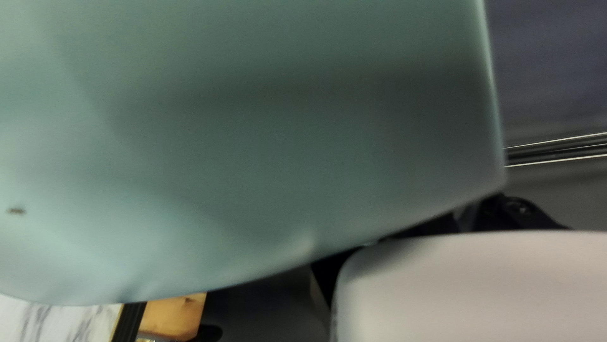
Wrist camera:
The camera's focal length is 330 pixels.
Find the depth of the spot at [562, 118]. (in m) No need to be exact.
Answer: About 0.57 meters.
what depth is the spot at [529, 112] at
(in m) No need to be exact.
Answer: About 0.56 meters.
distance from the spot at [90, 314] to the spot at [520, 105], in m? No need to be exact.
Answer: About 0.69 meters.
